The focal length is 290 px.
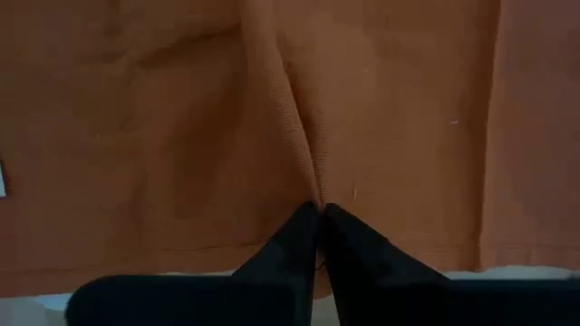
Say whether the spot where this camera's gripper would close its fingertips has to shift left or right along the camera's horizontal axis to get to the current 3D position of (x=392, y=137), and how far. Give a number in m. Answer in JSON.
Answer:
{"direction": "right", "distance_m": 0.036}

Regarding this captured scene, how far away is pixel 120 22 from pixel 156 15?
16mm

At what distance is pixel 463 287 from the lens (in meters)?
0.03

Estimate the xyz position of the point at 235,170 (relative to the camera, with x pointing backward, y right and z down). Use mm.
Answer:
(-131, -25, 3)

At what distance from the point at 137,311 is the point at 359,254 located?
0.152 ft

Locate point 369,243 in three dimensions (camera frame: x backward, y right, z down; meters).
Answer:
(-0.072, 0.019, 0.019)

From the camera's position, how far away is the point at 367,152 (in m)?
0.13

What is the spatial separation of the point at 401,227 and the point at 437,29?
94mm

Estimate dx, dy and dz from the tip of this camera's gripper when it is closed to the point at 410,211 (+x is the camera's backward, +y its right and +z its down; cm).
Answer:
(-2.6, 4.5, 0.3)

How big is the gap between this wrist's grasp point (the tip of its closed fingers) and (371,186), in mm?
35

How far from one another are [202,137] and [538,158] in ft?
0.53

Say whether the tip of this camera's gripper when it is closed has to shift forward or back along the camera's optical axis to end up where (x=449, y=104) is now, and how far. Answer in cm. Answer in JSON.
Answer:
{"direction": "forward", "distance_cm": 2.9}

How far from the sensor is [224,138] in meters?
0.13

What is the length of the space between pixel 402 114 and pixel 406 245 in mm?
61

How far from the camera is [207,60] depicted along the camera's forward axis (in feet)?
0.43

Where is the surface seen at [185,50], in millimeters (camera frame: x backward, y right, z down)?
(-131, -47, -51)

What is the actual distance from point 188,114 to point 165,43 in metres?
0.03

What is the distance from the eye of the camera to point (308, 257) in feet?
0.22

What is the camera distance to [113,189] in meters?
0.13

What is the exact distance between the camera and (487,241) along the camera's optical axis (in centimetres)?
13.7

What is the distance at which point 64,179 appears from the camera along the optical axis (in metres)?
0.13

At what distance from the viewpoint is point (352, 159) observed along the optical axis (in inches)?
5.10
